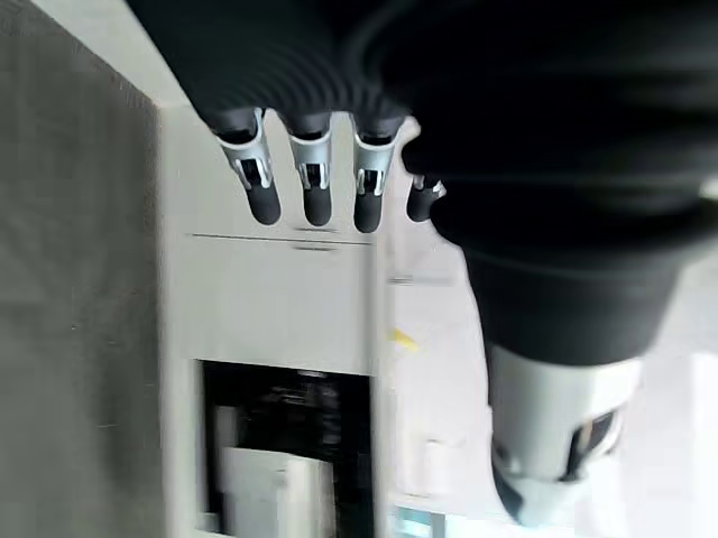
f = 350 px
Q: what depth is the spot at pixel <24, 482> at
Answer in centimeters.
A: 63.9 cm
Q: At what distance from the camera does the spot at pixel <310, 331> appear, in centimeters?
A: 98.7 cm
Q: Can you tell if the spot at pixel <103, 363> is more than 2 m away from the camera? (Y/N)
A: N
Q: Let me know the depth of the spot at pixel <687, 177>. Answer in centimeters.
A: 7.8 cm
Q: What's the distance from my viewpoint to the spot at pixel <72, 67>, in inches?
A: 27.6 in
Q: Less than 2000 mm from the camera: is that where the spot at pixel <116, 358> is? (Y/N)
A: Y
